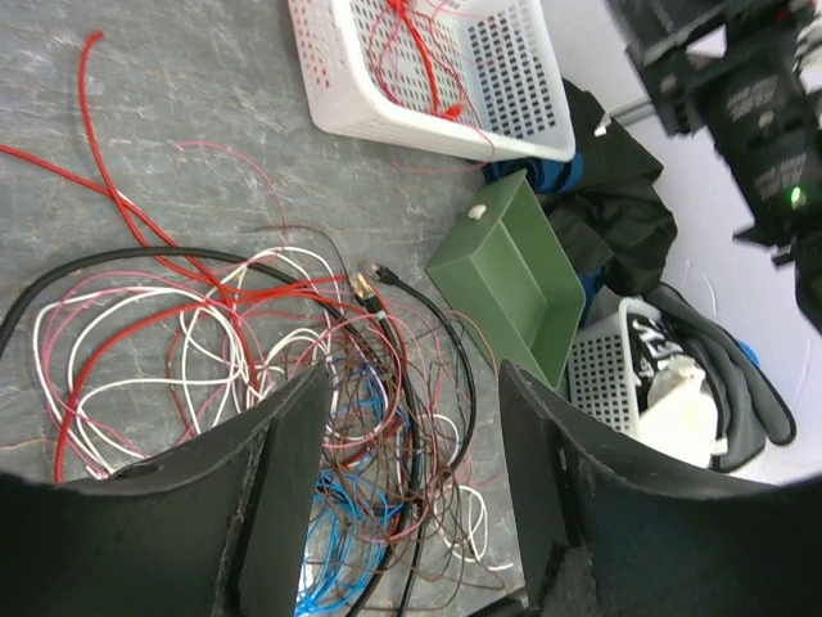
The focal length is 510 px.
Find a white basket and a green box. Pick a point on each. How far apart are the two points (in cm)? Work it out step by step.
White basket: at (495, 41), depth ≈ 62.5 cm
Green box: at (501, 269), depth ≈ 63.8 cm
Difference in the image plane ≈ 28.4 cm
Depth difference = 63.8 - 62.5 = 1.3 cm
Straight-line distance = √(difference in the image plane² + depth difference²) = √(28.4² + 1.3²) = 28.4 cm
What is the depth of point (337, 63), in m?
0.371
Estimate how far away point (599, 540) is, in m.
0.067
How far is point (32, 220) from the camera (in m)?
0.276
